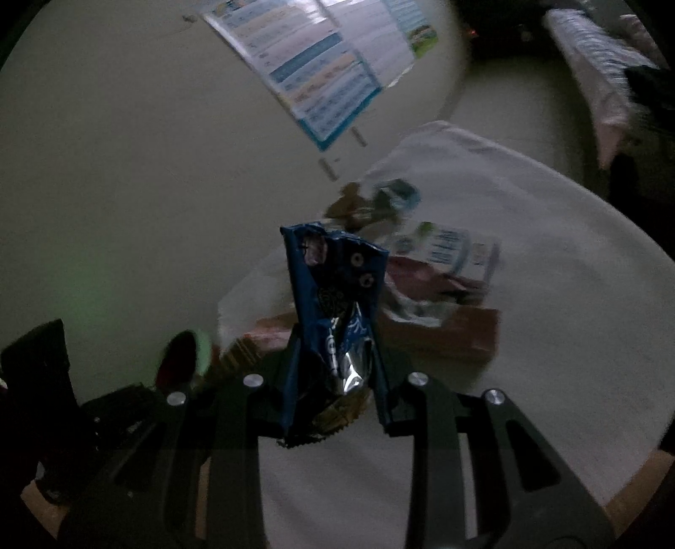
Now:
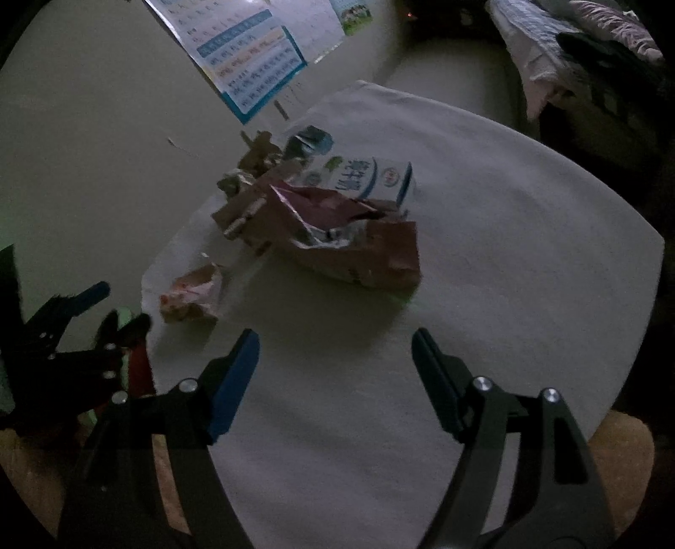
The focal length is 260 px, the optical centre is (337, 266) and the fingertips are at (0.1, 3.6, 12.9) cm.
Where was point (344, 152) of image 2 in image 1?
[431, 213]
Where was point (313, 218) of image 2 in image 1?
[404, 288]
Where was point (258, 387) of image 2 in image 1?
[339, 437]
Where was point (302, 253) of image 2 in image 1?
[393, 322]
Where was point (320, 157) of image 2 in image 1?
[411, 220]
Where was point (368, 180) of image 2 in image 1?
[457, 255]
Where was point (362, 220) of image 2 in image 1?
[452, 300]
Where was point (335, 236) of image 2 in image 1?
[425, 311]
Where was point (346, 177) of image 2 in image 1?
[437, 248]
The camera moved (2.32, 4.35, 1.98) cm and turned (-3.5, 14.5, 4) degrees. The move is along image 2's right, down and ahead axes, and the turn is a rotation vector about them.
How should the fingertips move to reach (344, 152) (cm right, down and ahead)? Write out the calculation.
In image 1: (431, 213)
Lens distortion: too large to triangulate
Estimated depth ~ 29.9 cm
Right of the camera ~ 1.0 cm
Down from the camera ~ -14.0 cm
From the fingertips = (right, down, depth) - fingertips = (1.0, -14.0, 29.9) - (0.1, 3.6, 12.9) = (0.9, -17.6, 17.0) cm
If I closed now, would that point be between the fingertips? no
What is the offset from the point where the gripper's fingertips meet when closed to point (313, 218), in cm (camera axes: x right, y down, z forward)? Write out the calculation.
In image 1: (404, 288)
Lens distortion: small
Corrected for the turn = (404, 288) rotated by (3.5, -14.5, -4) degrees = (337, 269)
Shift in y = 269 - 218 = 51 px
Pixels from centre = 269 - 266 = 3 px
Depth = (focal length * move down - pixels from centre * move ahead) / shift = (260 * 4.35 - 3 * 1.98) / 51 = (1131 - 5.94) / 51 = 1125.06 / 51 = 22.1 cm
Right of the camera = (x - centre x) * depth / focal length = (313 - 337) * 22.1 / 260 = -2.0 cm
Down from the camera = (y - centre y) * depth / focal length = (218 - 266) * 22.1 / 260 = -4.1 cm
From the fingertips = (right, down, depth) - fingertips = (-2.0, -4.1, 22.1) - (0.1, 3.6, 12.9) = (-2.1, -7.7, 9.2) cm
If I closed now, would that point be between the fingertips? no
